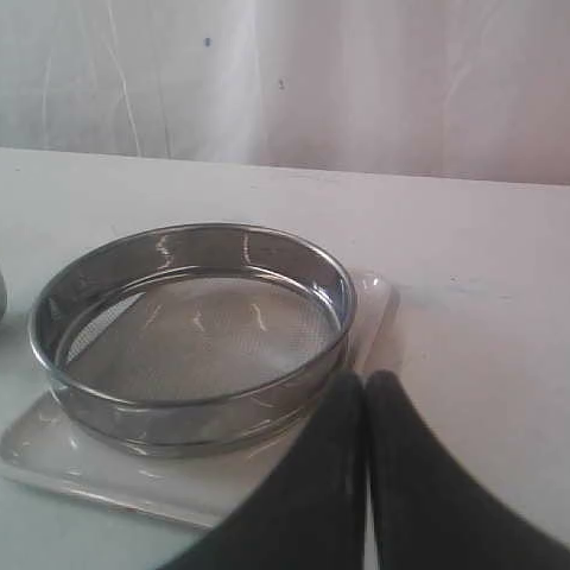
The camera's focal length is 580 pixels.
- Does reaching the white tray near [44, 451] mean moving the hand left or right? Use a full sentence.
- The lateral correction needed for the white tray near [44, 451] is to the left.
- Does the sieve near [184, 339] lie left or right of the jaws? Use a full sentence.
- To center on the sieve near [184, 339], the arm must translate left.
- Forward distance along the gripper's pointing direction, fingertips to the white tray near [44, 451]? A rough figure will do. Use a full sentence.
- Along where the gripper points, the separation between its tips and the white tray near [44, 451] is 18 cm.
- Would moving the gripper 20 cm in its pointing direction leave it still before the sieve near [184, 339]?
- yes
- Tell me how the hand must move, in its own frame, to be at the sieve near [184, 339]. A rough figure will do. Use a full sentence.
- The TCP reaches the sieve near [184, 339] after a tool-frame translation of 12 cm to the left, 12 cm down and 27 cm forward.
